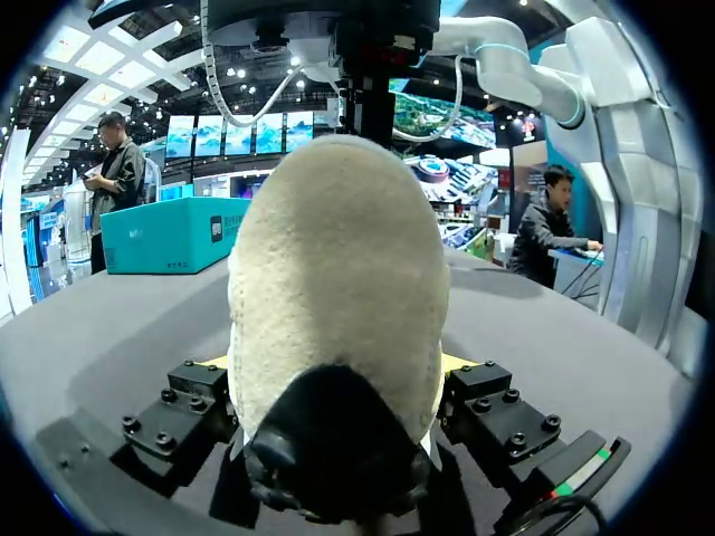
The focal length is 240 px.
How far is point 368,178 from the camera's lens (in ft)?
0.208

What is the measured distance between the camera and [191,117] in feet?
11.655

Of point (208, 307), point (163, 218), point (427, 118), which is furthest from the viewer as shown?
point (427, 118)

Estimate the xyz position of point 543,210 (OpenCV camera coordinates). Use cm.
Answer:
(114.5, -34.0, 102.7)

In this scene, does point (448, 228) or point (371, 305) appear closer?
point (371, 305)

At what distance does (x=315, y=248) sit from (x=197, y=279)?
36.6 centimetres

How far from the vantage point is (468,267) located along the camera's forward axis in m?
0.429

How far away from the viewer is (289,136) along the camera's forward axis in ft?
13.980

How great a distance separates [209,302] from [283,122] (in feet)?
16.786

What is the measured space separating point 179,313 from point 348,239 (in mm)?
258

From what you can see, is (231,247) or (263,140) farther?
(263,140)

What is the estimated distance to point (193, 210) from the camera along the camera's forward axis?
34.4 cm

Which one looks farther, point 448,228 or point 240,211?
point 448,228

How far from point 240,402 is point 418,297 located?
0.210 feet

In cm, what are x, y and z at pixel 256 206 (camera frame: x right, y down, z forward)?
(-2.8, -1.8, 6.5)

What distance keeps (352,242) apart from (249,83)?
5.456 m

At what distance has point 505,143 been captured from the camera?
11.679 ft

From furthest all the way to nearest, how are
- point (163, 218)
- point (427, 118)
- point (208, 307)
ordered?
point (427, 118)
point (163, 218)
point (208, 307)

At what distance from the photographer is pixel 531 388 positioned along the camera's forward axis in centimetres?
11.0

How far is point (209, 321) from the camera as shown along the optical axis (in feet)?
0.689

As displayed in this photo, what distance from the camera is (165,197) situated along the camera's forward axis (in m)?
3.769

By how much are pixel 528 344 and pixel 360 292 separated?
198 millimetres

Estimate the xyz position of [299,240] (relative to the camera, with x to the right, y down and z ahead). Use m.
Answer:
(-0.014, -0.007, 0.063)
